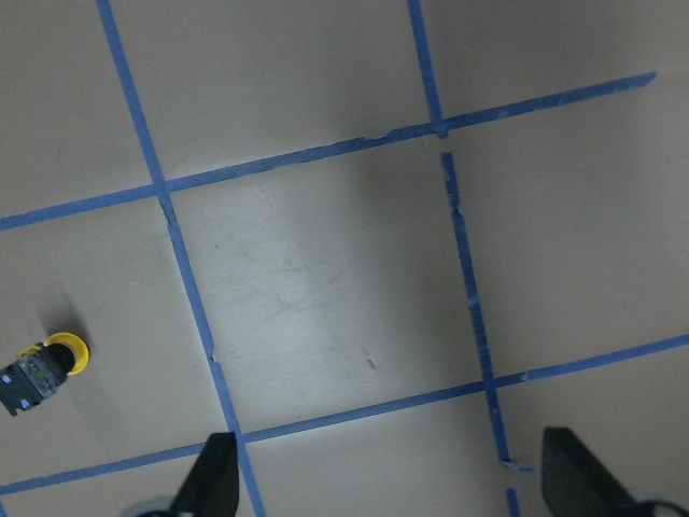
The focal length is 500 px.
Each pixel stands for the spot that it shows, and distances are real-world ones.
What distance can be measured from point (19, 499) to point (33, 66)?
0.401 m

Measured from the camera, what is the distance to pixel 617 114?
16.62 inches

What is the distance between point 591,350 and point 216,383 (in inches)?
13.73

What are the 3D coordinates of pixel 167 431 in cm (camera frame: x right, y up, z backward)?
(-16.9, -16.1, -47.0)

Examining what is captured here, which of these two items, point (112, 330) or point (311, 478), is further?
point (311, 478)

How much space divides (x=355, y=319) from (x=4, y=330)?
316mm

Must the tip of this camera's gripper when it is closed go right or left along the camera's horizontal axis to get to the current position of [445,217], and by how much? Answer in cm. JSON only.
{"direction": "right", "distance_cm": 7.3}

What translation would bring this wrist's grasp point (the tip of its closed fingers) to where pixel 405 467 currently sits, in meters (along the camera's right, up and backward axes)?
(0.043, -0.143, -0.323)

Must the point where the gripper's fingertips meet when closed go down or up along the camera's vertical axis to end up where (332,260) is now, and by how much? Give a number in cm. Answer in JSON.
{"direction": "up", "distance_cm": 5.8}

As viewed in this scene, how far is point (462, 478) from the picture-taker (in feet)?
1.597

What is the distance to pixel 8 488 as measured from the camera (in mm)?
477

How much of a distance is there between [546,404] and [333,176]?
293mm

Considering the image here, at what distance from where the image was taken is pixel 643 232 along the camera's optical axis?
0.443 m

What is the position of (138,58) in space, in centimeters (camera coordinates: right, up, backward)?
(-17.0, 16.4, -40.4)

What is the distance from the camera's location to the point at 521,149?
0.426 metres

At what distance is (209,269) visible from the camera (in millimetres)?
440

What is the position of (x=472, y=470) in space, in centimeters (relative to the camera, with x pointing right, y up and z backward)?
(12.1, -20.4, -48.5)

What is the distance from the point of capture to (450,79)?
0.413 meters

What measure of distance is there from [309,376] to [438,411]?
0.127m

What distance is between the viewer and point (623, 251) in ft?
1.463

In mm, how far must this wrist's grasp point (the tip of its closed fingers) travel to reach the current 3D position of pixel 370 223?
290

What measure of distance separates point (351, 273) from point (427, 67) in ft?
0.605

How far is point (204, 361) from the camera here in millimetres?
457

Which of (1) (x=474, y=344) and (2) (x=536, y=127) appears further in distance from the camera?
(1) (x=474, y=344)

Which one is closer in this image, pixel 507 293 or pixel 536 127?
pixel 536 127
